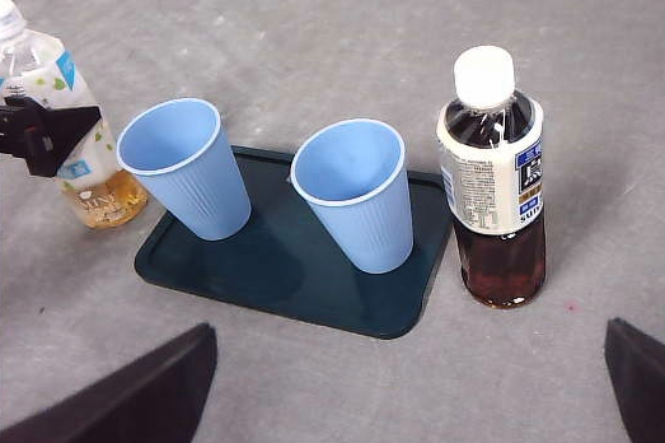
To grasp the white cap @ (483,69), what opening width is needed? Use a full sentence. The white cap @ (483,69) has a width of 3.1 centimetres.
